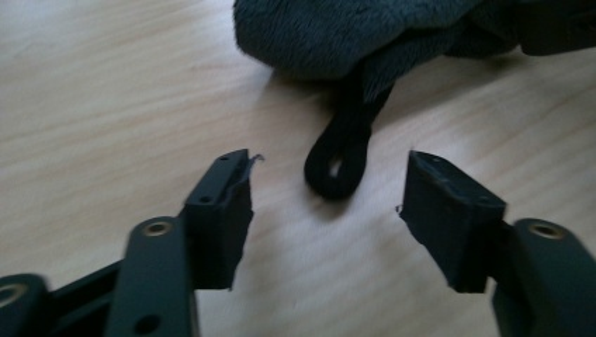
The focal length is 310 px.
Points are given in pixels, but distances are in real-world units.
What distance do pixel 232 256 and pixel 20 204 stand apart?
0.114 metres

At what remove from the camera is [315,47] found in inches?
4.77

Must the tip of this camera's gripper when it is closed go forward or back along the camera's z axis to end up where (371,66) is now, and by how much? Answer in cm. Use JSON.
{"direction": "forward", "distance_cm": 1.9}

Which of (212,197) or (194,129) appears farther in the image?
(194,129)

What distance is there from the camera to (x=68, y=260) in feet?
0.385

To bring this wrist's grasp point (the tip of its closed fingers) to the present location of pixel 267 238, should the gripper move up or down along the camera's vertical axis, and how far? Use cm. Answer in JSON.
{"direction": "down", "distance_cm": 2.5}

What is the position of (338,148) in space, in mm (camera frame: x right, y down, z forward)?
(17, -9, 128)

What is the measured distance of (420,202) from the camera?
8.6 centimetres

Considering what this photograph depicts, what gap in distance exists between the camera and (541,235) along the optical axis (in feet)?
0.204

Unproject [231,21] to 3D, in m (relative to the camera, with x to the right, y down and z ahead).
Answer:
(-0.040, -0.087, 0.179)

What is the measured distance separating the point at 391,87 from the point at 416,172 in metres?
0.071

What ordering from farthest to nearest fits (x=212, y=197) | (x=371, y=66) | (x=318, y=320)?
(x=371, y=66)
(x=318, y=320)
(x=212, y=197)

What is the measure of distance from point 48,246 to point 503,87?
0.697 feet

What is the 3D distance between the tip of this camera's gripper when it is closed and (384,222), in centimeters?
3.1

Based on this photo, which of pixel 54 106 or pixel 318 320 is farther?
pixel 54 106

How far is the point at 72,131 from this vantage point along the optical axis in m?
0.147

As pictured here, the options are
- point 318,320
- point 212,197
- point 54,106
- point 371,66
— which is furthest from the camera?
point 54,106

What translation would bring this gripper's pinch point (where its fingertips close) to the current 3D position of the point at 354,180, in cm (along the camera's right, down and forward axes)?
(1.3, 0.3, 0.9)

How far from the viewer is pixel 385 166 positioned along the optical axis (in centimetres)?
13.0

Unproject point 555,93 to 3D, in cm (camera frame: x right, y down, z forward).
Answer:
(12.2, -3.6, 14.4)

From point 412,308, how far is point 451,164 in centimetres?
5.2

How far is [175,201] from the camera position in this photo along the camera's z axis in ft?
0.416

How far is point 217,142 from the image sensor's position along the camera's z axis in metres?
0.139

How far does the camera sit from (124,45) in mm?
174

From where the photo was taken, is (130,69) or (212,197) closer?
(212,197)
